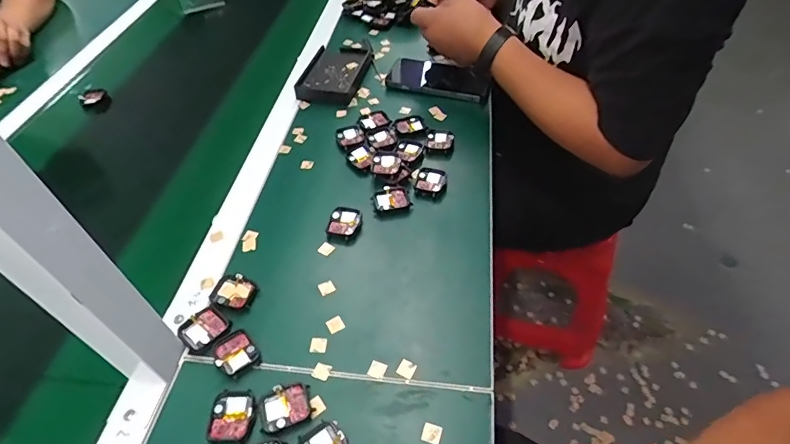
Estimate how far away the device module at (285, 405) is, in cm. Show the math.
Endpoints: (278, 384), (278, 433)
Actual size ≈ 4.4 cm
Apparent size = 433 − 384 = 49 px
Focal length ≈ 460 px
Distance from the camera = focal length × actual size ÷ apparent size = 460 × 4.4 ÷ 49 = 41.3 cm
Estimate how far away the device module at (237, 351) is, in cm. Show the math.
Endpoints: (216, 367), (252, 341)
Actual size ≈ 4.3 cm
Apparent size = √((252 − 216)² + (367 − 341)²) = 44 px
Distance from the camera = focal length × actual size ÷ apparent size = 460 × 4.3 ÷ 44 = 45.0 cm
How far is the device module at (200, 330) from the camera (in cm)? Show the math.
Endpoints: (184, 344), (221, 313)
Actual size ≈ 4.9 cm
Apparent size = √((221 − 184)² + (344 − 313)²) = 48 px
Distance from the camera = focal length × actual size ÷ apparent size = 460 × 4.9 ÷ 48 = 47.0 cm
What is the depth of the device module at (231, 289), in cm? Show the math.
Endpoints: (240, 273), (220, 306)
Actual size ≈ 4.1 cm
Apparent size = √((240 − 220)² + (306 − 273)²) = 39 px
Distance from the camera = focal length × actual size ÷ apparent size = 460 × 4.1 ÷ 39 = 48.4 cm
